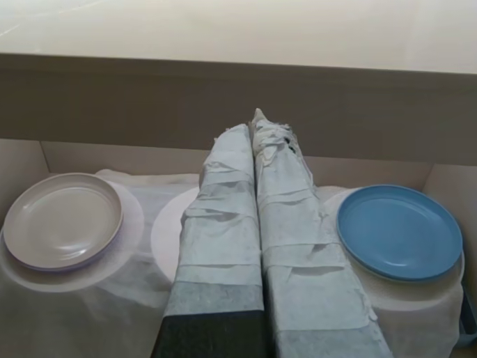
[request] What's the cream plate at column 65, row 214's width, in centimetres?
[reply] Somewhere near 18.6 cm.
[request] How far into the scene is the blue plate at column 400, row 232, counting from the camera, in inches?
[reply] Looks like 29.1 in.
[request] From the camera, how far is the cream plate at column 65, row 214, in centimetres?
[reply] The depth is 76.2 cm.
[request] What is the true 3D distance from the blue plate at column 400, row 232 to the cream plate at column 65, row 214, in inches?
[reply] About 22.0 in, straight-line.
